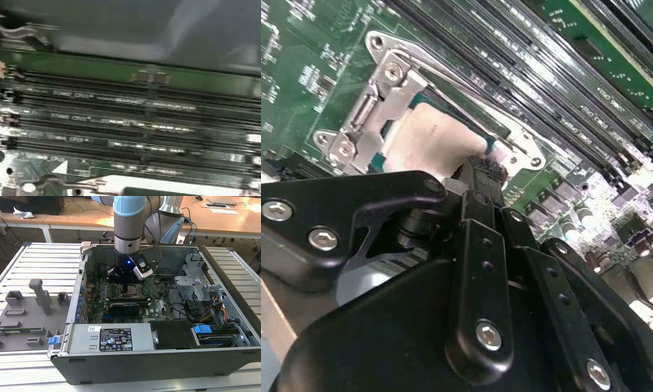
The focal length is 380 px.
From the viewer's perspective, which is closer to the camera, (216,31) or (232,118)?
(216,31)

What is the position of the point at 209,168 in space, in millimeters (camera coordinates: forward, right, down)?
(176, 36, 33)

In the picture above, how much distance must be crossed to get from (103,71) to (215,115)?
0.183 ft

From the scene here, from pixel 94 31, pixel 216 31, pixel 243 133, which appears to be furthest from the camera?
pixel 243 133

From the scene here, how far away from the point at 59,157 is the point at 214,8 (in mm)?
97

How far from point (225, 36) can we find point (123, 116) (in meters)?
0.060

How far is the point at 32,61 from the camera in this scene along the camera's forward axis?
0.175 m

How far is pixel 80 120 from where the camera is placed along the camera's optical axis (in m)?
0.174

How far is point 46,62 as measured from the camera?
17.5cm

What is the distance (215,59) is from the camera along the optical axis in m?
0.170

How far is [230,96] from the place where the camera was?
180mm

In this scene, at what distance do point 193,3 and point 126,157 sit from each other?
8.3 centimetres

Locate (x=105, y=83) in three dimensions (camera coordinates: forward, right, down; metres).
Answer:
(0.176, -0.012, -0.006)

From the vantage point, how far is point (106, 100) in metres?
0.176

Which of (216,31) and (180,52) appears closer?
(216,31)

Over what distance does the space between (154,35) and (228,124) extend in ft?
0.186

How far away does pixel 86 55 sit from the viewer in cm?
18.0

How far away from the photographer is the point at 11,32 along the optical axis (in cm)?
15.7

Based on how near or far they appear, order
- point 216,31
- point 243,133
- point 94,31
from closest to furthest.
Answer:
point 216,31 < point 94,31 < point 243,133

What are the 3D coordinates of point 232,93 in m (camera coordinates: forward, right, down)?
(0.180, 0.047, -0.002)

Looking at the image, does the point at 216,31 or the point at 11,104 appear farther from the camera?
the point at 11,104

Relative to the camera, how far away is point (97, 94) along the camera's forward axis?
0.576 ft

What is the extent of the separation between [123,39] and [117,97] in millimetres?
27
